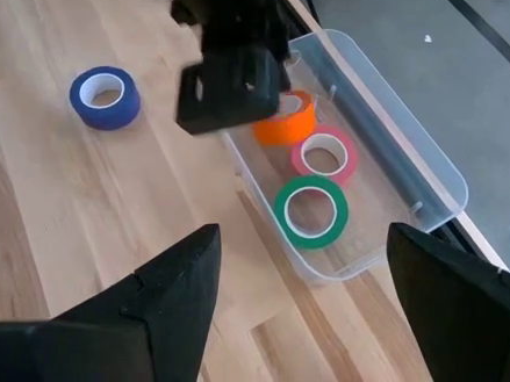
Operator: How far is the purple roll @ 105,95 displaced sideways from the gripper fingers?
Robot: Maybe 18.5 centimeters to the left.
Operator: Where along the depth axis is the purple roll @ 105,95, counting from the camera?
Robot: That's 38.3 centimeters.
